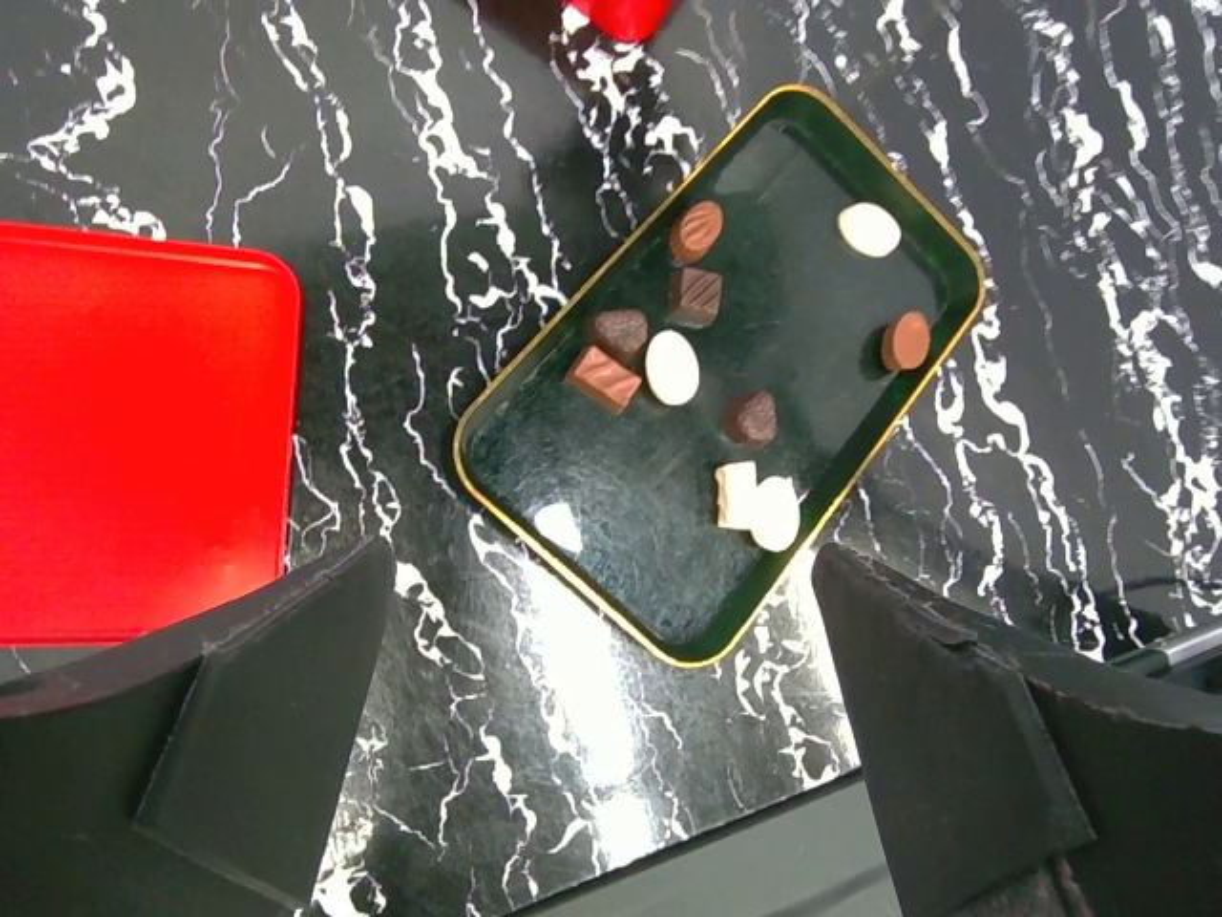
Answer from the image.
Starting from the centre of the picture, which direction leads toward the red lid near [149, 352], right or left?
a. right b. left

b

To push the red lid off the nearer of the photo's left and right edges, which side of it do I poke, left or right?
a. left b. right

b

